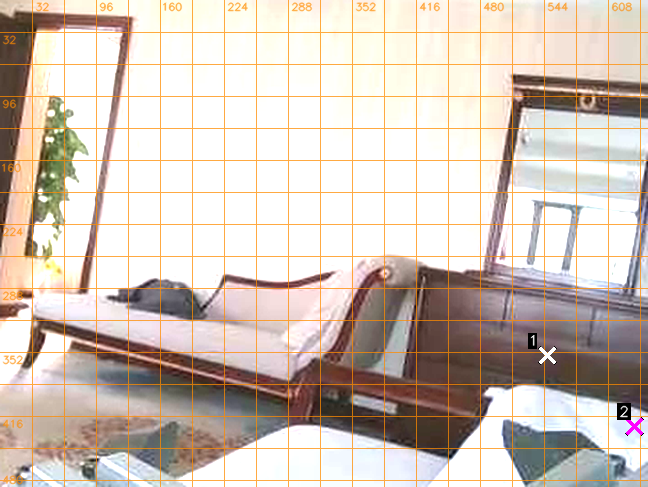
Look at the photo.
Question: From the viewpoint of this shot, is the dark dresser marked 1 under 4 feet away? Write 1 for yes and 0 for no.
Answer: 0

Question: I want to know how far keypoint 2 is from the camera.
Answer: 4.4 feet

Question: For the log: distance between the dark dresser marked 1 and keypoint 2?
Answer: 5.8 feet

